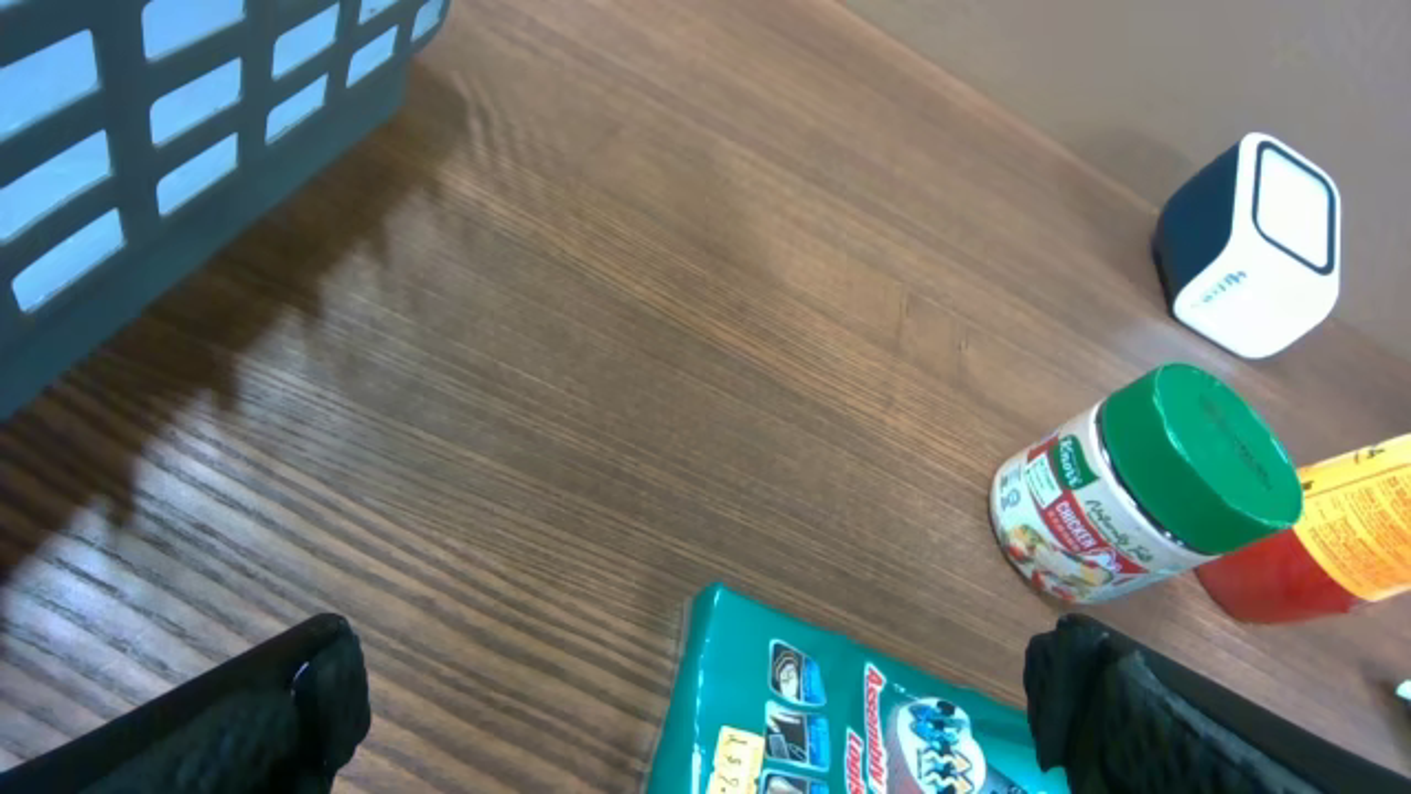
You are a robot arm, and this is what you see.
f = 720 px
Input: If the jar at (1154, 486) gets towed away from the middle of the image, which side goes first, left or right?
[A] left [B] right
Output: B
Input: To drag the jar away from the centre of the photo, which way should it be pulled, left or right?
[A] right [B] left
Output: A
